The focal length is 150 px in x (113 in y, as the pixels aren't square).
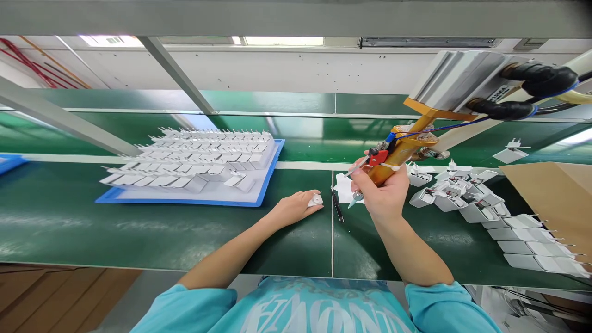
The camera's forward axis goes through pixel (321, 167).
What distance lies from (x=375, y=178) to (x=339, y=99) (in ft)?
3.010

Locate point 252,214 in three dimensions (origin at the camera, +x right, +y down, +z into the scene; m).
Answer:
(-0.199, 0.181, 0.418)

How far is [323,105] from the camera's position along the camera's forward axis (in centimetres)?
86.0

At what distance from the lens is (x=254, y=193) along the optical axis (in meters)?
0.406

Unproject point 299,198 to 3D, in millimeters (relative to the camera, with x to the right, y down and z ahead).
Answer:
(-53, 102, 350)

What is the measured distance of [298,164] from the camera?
51.3 cm

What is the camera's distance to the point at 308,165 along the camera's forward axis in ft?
1.649

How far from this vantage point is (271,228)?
11.99 inches

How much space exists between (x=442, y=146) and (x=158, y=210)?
640 mm

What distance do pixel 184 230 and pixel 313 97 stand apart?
1.016 m

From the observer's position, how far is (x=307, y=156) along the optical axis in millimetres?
559

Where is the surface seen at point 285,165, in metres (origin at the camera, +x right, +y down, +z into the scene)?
(-0.125, -0.003, 0.505)

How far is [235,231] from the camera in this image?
379 mm

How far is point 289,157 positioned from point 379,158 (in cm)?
46.0

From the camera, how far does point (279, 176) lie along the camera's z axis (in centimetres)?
49.5

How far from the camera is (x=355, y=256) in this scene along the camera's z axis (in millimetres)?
320
